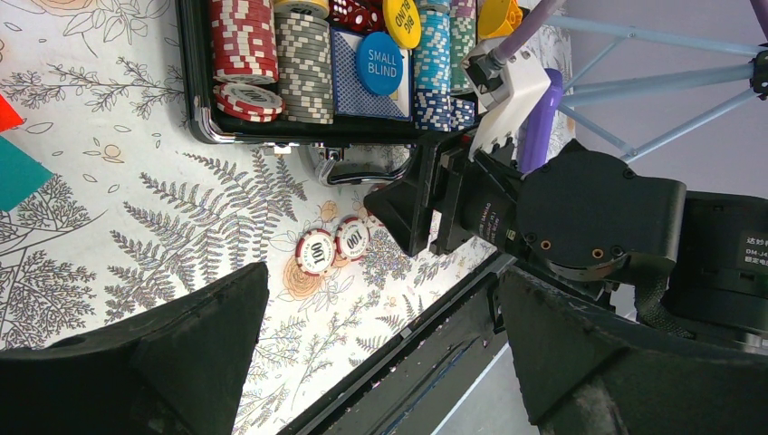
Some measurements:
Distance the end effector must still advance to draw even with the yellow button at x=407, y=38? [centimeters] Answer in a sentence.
The gripper's remaining advance to be level with the yellow button at x=407, y=38 is 25.5 centimeters.

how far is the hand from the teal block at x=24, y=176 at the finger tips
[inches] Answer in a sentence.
Right now, the teal block at x=24, y=176 is 6.8 inches from the gripper tips.

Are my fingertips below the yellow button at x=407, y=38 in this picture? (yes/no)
Yes.

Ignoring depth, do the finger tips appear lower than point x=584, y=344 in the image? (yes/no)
No.

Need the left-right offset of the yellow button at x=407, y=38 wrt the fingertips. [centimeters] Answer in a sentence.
The sideways correction needed to align the end effector with the yellow button at x=407, y=38 is 2.0 centimeters to the right.

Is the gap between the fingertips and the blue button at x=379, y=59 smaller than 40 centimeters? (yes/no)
yes

